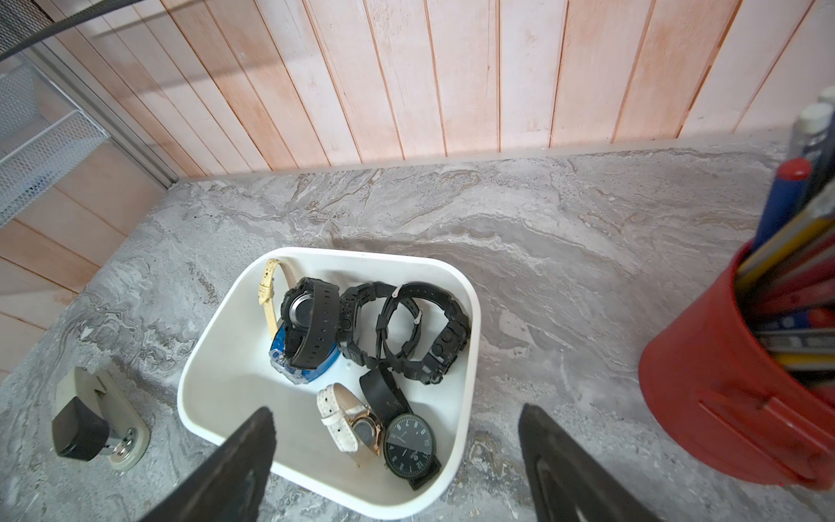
Give the depth of the red pen holder located at column 729, row 405 relative to the camera. Answer in mm.
Approx. 141 mm.
does the watch located at column 427, row 370 fall within 56 mm of gripper tips
No.
hmm, the red pen holder located at column 729, row 405... left of my hand or right?
Right.
